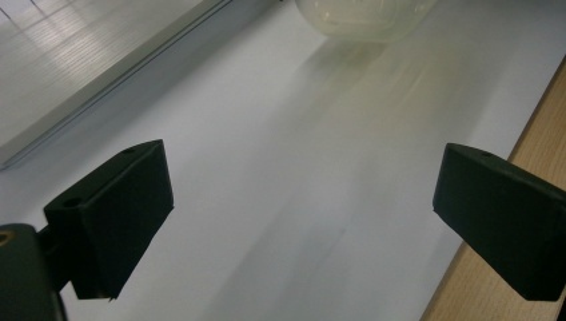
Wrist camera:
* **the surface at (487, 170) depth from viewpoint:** 7.3 centimetres.
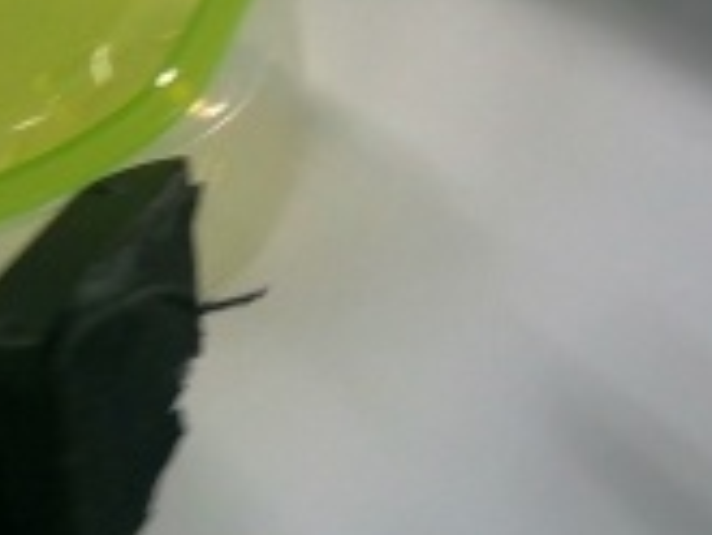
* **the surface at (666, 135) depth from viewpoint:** 17.4 centimetres.
